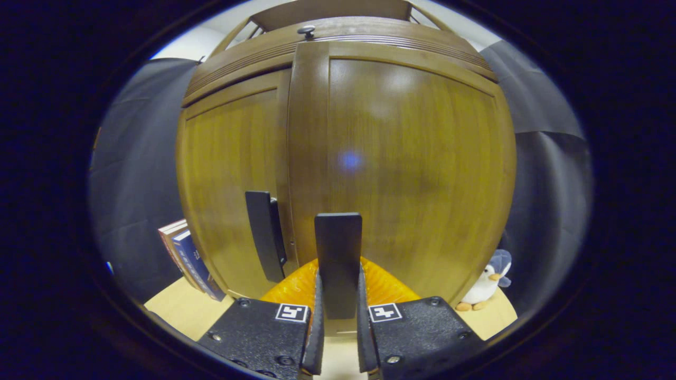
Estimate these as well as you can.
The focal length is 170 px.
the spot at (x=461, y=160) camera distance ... 15 cm
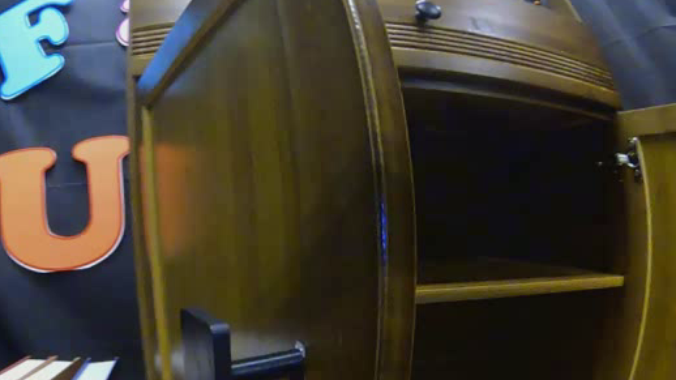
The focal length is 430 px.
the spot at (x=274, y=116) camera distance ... 17 cm
